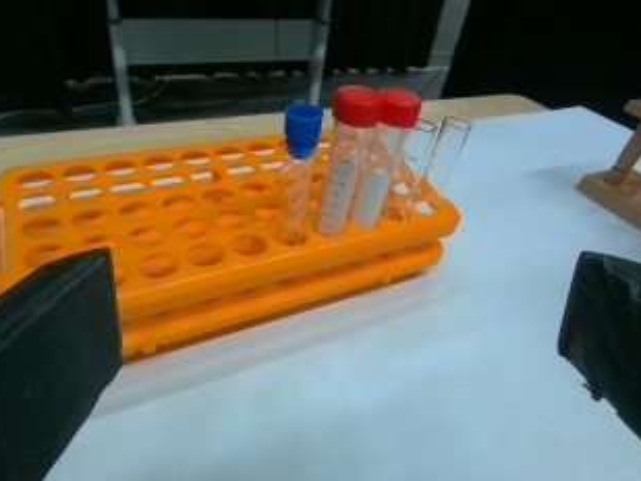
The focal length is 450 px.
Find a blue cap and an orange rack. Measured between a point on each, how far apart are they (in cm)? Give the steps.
Blue cap: pixel (303, 115), depth ~ 19.2 cm
Orange rack: pixel (179, 204), depth ~ 25.1 cm
Difference in the image plane ~ 7.6 cm
Depth difference = 25.1 - 19.2 = 5.9 cm
Total distance = sqrt(difference in the image plane**2 + depth difference**2) = sqrt(7.6**2 + 5.9**2) = 9.6 cm
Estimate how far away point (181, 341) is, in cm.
23.3
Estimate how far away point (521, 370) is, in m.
0.245
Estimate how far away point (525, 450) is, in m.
0.208
